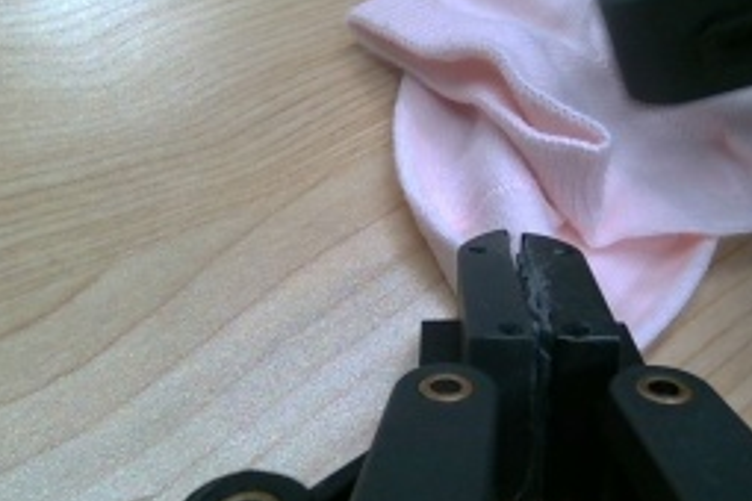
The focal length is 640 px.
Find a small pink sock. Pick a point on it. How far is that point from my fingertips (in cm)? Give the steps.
Where the fingertips would meet: at (506, 322), depth ≈ 11.4 cm
Small pink sock: at (532, 151), depth ≈ 10.9 cm
Ahead = object depth - fingertip depth = 10.9 - 11.4 = -0.5 cm
Right of the fingertips ≈ 0.4 cm
Down from the fingertips ≈ -2.9 cm
Distance = sqrt(ahead^2 + right^2 + down^2) = sqrt((-0.5)^2 + 0.4^2 + (-2.9)^2) = 3.0 cm
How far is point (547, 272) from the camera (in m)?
0.09
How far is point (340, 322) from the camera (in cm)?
10.7
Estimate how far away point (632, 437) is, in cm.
6.4
